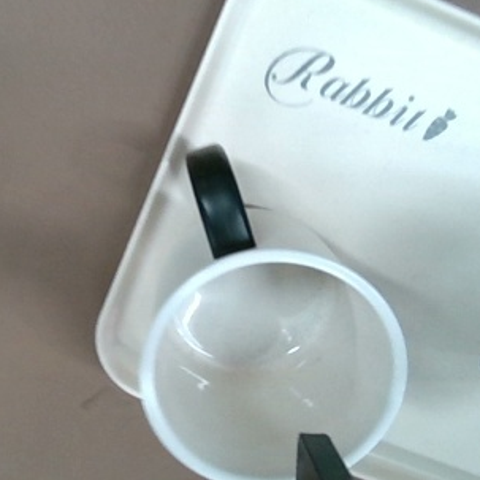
the handle at 214,184 span - 4.1 cm
the handle at 214,184 grip opening - 1.5 cm
deeper of the handle at 214,184 and the tray at 436,140 - The tray
the cup at 273,346 distance to camera - 30.8 cm
